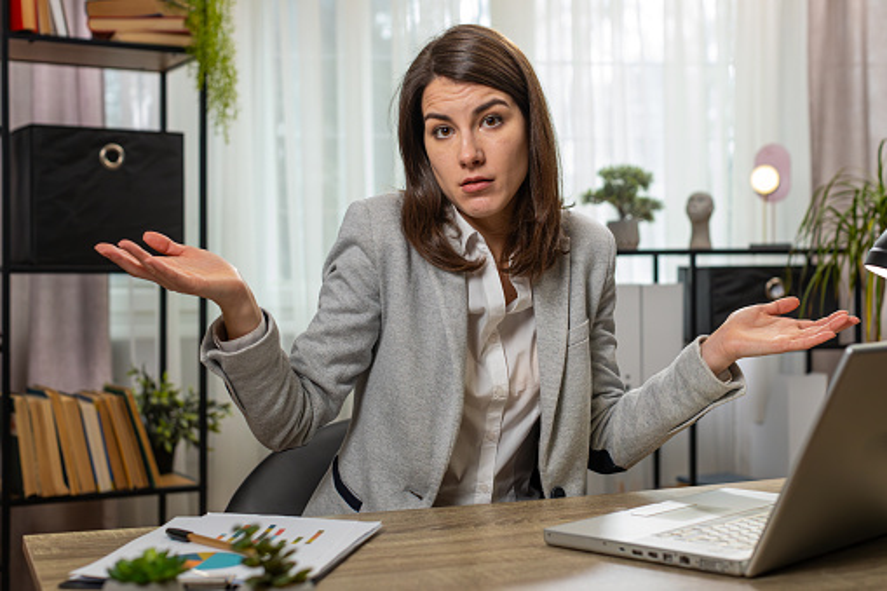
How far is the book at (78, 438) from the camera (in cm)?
253.7
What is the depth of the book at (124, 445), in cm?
260.0
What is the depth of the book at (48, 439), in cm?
249.4
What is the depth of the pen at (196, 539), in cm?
97.9
